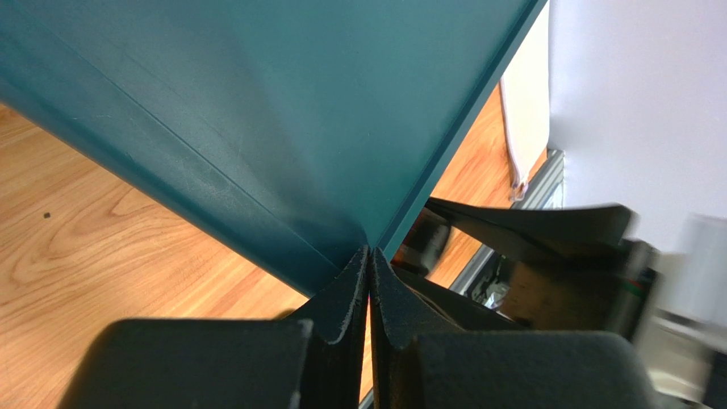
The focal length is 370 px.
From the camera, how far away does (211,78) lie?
0.330 feet

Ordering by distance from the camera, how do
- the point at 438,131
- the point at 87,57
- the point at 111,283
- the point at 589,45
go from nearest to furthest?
1. the point at 87,57
2. the point at 438,131
3. the point at 111,283
4. the point at 589,45

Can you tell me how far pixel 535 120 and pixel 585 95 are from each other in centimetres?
11.5

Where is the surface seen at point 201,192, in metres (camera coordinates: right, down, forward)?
(-0.046, -0.004, 0.101)

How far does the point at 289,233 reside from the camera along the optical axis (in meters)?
0.12

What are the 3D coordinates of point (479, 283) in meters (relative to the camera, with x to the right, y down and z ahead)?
(0.185, 0.125, 0.616)

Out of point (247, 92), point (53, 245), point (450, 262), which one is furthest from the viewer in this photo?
point (450, 262)

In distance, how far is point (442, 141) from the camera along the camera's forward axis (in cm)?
17.0

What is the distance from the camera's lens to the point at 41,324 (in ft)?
0.69

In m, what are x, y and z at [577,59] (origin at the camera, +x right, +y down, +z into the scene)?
(0.365, -0.261, 0.638)

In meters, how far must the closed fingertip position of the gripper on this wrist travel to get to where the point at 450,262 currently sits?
0.42

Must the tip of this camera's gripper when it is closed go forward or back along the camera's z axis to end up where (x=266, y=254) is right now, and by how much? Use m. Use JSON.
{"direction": "back", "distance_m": 0.033}

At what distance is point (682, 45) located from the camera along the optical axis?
1.741ft

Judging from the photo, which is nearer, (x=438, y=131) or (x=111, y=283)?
(x=438, y=131)

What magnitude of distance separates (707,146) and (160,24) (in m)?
0.78

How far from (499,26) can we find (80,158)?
0.774ft

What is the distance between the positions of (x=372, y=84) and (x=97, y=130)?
0.09 metres

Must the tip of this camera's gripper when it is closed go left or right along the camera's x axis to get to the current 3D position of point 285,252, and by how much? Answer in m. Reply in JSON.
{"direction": "left", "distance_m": 0.027}

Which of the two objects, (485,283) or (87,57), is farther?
(485,283)

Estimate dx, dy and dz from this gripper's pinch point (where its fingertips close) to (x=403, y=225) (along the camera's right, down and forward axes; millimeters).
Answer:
(15, -12, 7)

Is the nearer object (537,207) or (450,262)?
(450,262)

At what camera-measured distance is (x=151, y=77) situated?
3.57 inches

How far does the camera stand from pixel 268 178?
0.381 ft

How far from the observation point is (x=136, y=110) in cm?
8.9

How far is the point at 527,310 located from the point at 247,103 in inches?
7.31

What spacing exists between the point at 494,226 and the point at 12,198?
0.26 m

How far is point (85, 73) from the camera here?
8.1cm
